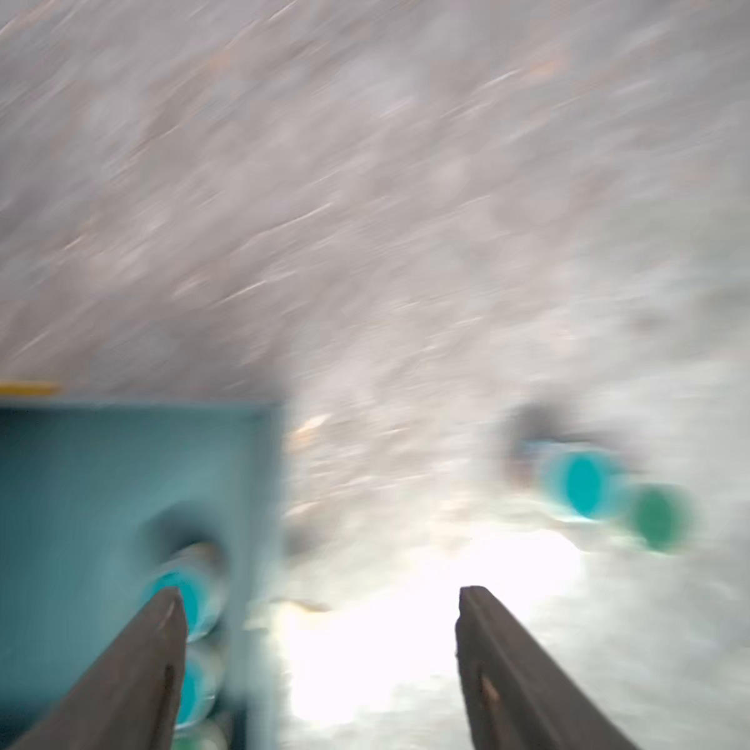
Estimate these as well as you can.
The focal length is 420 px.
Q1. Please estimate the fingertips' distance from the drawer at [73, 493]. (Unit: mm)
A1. 196 mm

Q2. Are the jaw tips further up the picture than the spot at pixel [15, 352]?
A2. no

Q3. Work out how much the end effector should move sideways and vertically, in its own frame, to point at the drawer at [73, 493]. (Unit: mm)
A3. left 135 mm, down 77 mm

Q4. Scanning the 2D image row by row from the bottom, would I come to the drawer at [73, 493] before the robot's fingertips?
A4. no

